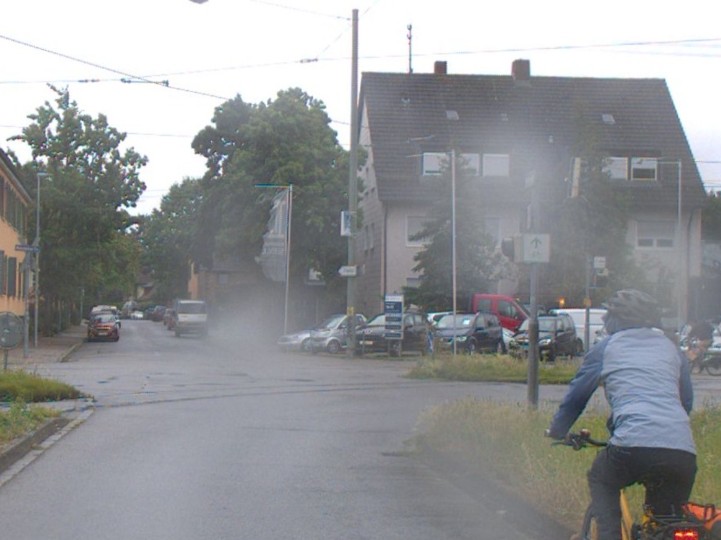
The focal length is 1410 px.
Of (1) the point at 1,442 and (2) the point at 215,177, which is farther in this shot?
(2) the point at 215,177

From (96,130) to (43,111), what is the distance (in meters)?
4.44

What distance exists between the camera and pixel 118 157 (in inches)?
2849

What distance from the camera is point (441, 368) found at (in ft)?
117

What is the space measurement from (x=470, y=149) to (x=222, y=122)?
12598mm

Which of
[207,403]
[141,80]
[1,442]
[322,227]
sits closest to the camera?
[1,442]

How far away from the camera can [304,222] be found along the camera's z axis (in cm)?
6497

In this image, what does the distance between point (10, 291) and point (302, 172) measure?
50.7 ft

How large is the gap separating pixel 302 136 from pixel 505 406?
166ft

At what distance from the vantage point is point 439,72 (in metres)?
77.0

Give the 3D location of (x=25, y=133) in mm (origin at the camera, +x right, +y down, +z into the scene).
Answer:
(-17220, -6715, 71818)

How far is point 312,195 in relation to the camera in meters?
64.6

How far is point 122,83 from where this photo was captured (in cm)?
2656

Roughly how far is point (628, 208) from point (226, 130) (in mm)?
20137

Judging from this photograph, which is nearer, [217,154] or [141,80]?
[141,80]

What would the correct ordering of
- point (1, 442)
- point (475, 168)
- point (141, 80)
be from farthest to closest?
point (475, 168) > point (141, 80) > point (1, 442)

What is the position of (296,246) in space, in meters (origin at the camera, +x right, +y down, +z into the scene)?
(-3.00, -1.06, 65.62)

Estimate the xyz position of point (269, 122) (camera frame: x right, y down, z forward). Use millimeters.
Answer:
(-4309, -6619, 66373)

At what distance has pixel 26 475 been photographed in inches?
507

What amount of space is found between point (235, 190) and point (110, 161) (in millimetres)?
11971

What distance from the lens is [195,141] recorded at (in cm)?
7184

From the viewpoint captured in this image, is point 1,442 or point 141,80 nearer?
point 1,442

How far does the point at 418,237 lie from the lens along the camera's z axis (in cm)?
6550
